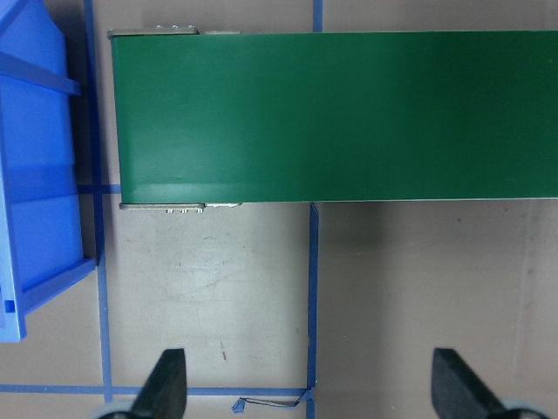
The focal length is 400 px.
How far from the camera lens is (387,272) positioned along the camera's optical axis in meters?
0.457

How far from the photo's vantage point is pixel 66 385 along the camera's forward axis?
1.562ft

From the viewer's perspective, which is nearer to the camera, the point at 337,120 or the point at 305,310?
the point at 337,120

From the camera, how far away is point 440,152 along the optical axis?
372 millimetres

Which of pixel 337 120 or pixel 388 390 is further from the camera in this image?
pixel 388 390

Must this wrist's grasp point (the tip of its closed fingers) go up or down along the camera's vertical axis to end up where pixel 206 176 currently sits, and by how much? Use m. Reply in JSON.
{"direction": "up", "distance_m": 0.089}

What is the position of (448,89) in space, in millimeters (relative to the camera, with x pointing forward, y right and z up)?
(366, 151, 110)

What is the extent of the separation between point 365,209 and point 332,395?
22.4 cm

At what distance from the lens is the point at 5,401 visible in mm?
479

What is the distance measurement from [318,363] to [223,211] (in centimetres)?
20.8

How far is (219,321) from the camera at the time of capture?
466 mm

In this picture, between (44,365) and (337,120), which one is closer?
(337,120)

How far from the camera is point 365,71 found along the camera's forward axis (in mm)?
363

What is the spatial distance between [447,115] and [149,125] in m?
0.272

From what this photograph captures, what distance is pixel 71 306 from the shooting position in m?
0.463

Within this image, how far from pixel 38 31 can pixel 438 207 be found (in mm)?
432

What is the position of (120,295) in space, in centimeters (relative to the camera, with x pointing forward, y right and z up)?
(46.2, -18.3, -9.6)

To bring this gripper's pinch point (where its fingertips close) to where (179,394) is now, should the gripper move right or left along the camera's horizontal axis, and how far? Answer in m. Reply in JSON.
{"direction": "left", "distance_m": 0.047}

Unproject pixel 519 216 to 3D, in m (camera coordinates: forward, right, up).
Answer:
(0.448, 0.264, -0.006)

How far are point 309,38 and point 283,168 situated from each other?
0.117m

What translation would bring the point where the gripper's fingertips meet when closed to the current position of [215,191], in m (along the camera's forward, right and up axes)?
(0.216, -0.073, 0.076)

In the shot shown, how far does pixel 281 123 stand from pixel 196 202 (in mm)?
107

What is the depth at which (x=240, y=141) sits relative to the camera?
0.371 metres

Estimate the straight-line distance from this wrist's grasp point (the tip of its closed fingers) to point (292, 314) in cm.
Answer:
31.0

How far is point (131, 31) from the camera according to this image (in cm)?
35.7
